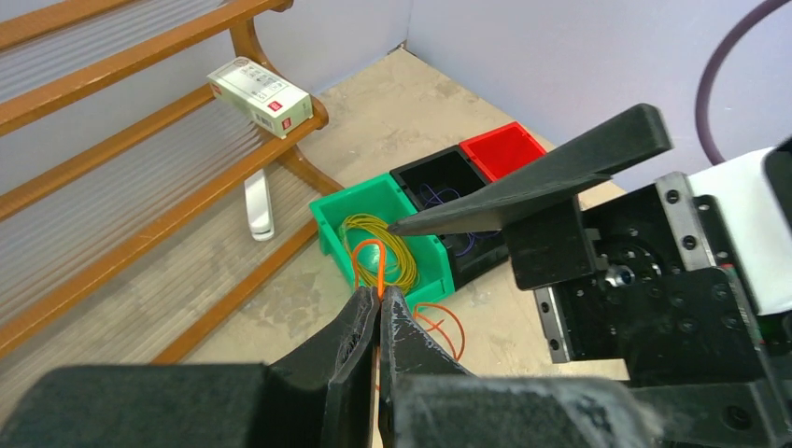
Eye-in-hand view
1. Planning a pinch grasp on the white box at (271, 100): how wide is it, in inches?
2 in
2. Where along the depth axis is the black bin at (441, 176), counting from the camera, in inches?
24 in from the camera.
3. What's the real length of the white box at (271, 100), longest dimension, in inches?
I'd put the white box at (271, 100) at 5 in.
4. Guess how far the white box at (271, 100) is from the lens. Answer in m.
Approximately 0.45 m.
